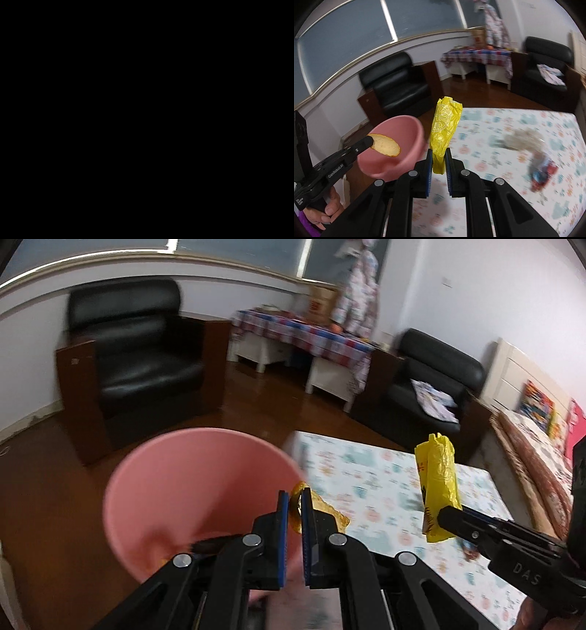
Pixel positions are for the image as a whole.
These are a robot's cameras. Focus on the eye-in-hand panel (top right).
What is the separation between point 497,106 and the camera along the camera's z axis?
109.0 centimetres

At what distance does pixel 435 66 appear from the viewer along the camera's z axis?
1099 mm

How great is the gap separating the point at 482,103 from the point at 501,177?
1129 mm

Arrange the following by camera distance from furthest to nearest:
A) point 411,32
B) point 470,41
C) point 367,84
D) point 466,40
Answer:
point 466,40, point 470,41, point 411,32, point 367,84

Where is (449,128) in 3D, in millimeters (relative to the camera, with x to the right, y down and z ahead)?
(12, 5, 124)

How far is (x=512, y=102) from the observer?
1071 mm

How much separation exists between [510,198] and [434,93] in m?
1.268

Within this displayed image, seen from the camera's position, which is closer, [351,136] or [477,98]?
[477,98]

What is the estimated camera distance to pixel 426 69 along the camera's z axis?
41.78 inches

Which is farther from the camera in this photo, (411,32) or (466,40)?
(466,40)

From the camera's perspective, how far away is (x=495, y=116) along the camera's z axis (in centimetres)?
29.5

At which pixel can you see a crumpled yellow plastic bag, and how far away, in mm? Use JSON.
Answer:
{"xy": [444, 127], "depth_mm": 123}

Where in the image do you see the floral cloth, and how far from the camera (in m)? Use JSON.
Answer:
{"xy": [513, 124], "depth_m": 0.260}

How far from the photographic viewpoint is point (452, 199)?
0.564ft

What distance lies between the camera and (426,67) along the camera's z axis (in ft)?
3.449

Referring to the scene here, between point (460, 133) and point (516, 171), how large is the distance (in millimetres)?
172

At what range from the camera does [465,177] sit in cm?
7.0

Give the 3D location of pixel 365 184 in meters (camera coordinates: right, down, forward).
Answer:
(-0.662, 0.544, 0.741)

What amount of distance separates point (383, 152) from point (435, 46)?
2074 mm
